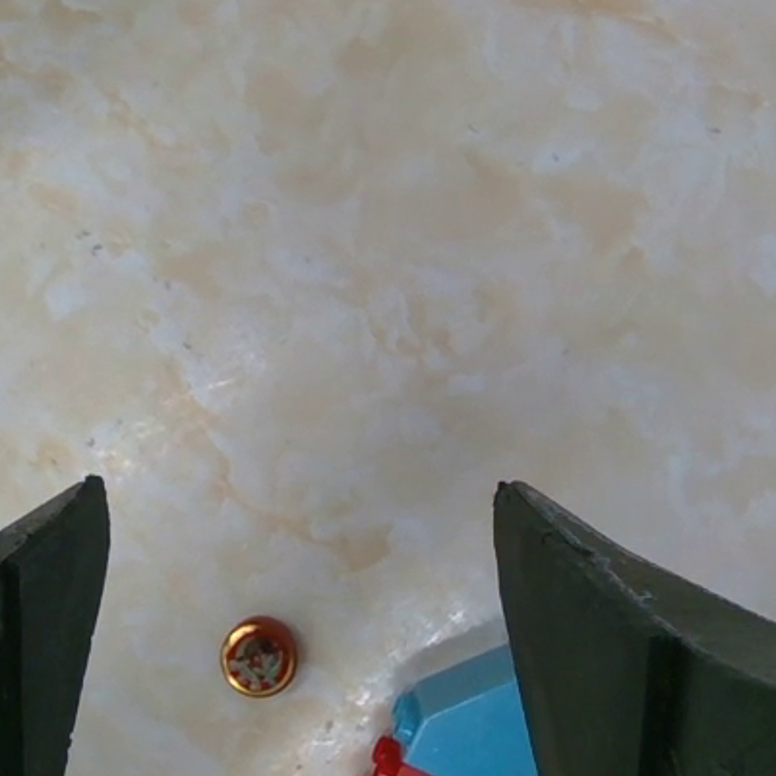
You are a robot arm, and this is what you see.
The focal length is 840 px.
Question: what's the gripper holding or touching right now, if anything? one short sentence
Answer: it doesn't seem to be holding anything, as the space between its fingertips is empty.

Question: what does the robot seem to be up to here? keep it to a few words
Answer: probably picking up a small object

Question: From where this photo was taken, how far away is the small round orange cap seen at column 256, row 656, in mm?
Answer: 281 millimetres

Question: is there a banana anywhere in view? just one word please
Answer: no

